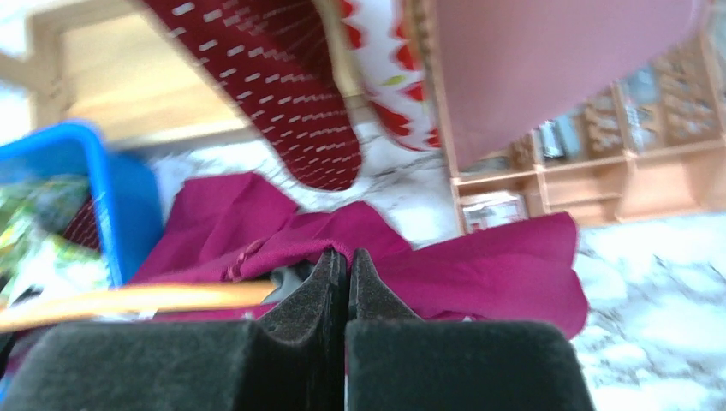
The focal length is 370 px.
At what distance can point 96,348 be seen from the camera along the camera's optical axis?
0.108ft

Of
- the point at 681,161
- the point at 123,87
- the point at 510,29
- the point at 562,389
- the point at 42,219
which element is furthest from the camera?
the point at 123,87

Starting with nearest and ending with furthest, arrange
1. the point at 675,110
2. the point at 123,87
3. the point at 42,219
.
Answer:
the point at 675,110
the point at 42,219
the point at 123,87

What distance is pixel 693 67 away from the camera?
0.375m

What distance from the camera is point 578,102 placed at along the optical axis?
0.236 m

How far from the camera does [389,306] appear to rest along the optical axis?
0.086m

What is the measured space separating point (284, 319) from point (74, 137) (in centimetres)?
49.3

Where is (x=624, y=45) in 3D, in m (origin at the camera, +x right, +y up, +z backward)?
(0.134, 0.084, -0.190)

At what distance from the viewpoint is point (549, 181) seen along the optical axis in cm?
40.8

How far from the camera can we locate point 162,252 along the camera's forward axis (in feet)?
1.528

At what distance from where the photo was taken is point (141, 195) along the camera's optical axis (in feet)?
1.604

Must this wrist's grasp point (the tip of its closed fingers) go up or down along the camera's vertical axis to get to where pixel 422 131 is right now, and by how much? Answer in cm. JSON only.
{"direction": "up", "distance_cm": 7.7}

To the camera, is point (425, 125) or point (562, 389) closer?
point (562, 389)

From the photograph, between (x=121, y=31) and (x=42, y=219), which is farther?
(x=121, y=31)

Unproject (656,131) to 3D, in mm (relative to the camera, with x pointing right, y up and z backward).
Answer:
(327, 85, -412)

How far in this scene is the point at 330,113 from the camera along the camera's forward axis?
0.848ft

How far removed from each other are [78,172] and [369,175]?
1.372 feet

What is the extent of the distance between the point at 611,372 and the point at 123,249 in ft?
1.884

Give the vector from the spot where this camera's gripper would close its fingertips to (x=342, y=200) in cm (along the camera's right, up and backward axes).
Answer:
(-2.4, 2.8, -33.8)

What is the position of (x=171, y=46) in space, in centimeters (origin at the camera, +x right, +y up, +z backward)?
(-28.6, 23.8, -54.4)

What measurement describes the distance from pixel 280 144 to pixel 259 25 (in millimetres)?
81

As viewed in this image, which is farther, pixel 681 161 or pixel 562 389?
pixel 681 161

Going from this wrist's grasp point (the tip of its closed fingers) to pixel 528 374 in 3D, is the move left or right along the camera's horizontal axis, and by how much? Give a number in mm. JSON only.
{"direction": "right", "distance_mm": 19}

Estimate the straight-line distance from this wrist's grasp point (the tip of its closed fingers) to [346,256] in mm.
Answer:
19

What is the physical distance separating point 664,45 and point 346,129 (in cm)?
19.4

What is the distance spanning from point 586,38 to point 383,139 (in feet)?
0.942

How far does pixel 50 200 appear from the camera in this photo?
0.466m
